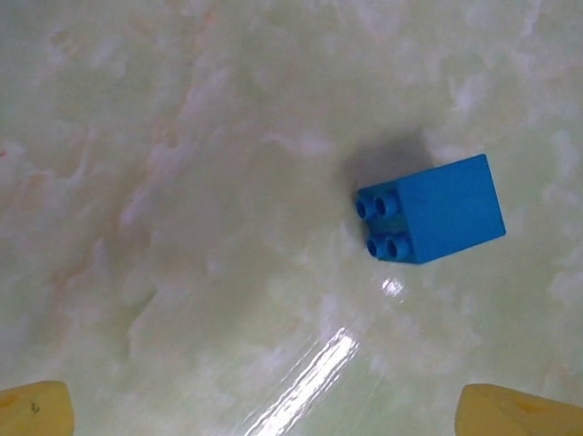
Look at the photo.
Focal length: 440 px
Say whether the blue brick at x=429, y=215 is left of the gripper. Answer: No.
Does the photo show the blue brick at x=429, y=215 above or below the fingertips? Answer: Above.
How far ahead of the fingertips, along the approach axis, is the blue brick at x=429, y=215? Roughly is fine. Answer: 7 cm.
